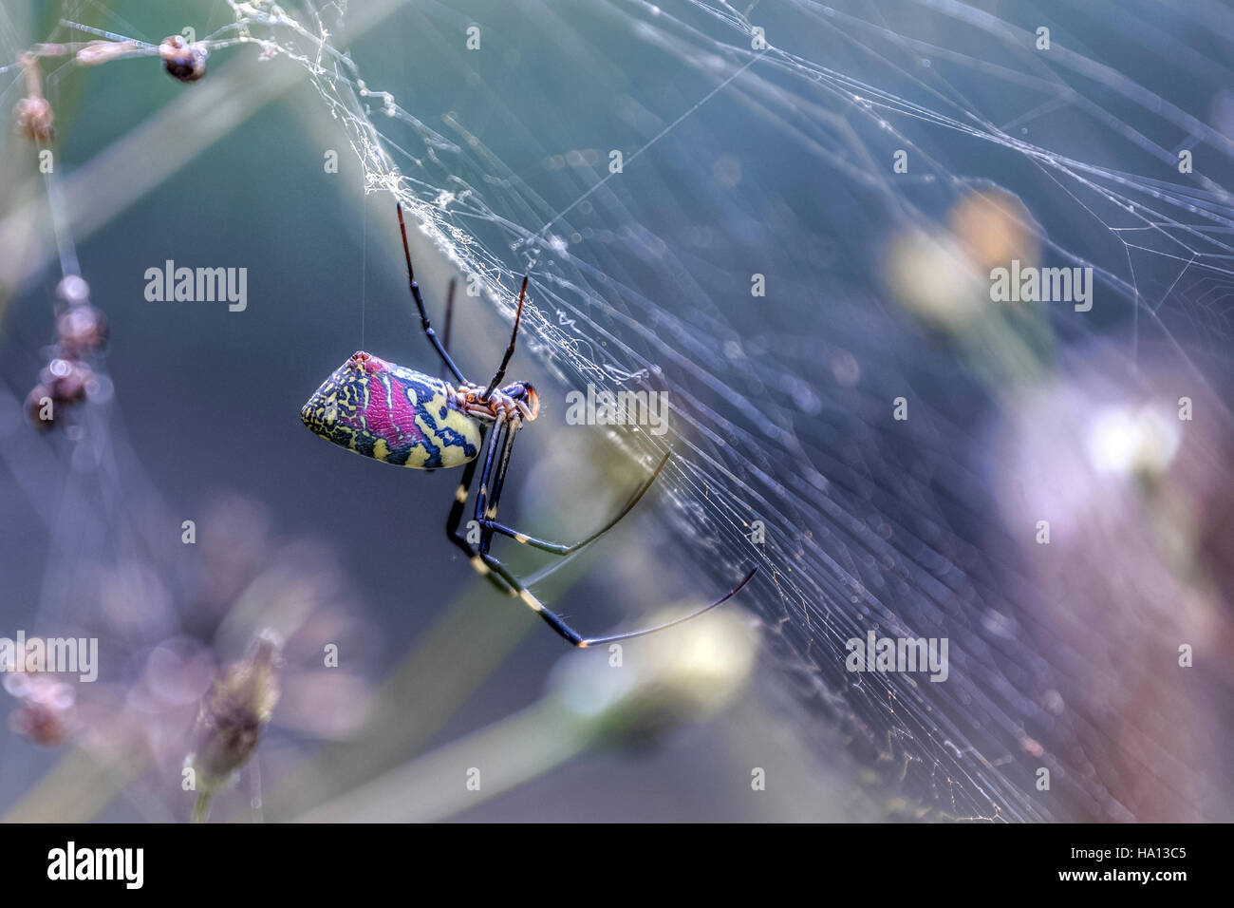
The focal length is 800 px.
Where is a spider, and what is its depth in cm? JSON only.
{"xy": [456, 439], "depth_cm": 9.7}
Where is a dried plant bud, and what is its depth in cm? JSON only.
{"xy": [235, 713], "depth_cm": 7.1}
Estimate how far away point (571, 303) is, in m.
0.108
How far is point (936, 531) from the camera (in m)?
0.121
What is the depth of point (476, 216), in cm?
10.7
